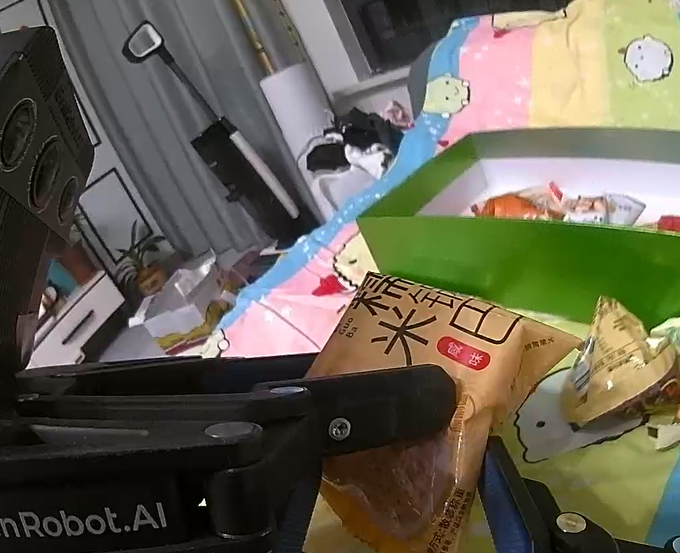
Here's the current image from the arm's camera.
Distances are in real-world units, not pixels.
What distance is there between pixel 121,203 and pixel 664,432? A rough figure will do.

About 101 in, straight-line.

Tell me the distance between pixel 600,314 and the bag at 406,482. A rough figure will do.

Approximately 5 in.

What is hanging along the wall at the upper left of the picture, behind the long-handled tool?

A grey curtain

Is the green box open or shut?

Open at the top

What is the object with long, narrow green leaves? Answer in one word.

Plant

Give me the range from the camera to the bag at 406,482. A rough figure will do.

It's roughly 4 in from the lens.

